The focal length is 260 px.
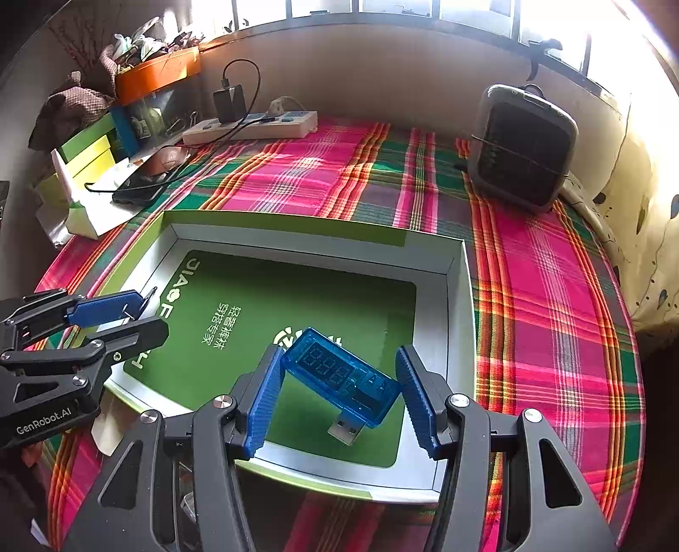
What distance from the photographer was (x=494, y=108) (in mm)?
183

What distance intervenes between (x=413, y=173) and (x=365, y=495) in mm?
296

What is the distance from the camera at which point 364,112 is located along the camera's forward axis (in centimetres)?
40.7

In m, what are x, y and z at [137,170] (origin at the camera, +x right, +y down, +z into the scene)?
(-0.297, -0.170, 0.274)

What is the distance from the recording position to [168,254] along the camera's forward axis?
7.87 inches

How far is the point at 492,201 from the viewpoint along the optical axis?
0.804 ft

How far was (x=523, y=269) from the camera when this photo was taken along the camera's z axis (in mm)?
185

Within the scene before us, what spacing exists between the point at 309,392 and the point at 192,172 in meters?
0.334

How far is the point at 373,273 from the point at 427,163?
0.207 m

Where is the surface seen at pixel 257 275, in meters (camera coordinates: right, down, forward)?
(-0.058, -0.007, 0.182)

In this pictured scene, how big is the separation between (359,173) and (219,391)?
247 millimetres

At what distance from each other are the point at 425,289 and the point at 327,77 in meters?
0.448

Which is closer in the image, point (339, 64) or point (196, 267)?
point (196, 267)

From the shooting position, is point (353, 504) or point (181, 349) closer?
point (353, 504)

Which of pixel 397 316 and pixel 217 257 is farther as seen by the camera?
pixel 217 257

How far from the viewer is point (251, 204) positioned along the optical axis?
238 mm

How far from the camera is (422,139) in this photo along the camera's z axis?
0.348 m

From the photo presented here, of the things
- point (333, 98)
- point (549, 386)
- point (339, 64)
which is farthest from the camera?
point (333, 98)

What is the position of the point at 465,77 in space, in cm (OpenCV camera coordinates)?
(21.1, -34.3, 28.8)

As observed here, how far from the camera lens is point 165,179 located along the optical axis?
0.914ft

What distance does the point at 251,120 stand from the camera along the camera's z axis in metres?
0.356

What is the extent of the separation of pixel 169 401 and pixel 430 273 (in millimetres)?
193

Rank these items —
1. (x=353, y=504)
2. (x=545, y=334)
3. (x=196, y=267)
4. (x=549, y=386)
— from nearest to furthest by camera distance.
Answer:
(x=353, y=504), (x=549, y=386), (x=545, y=334), (x=196, y=267)
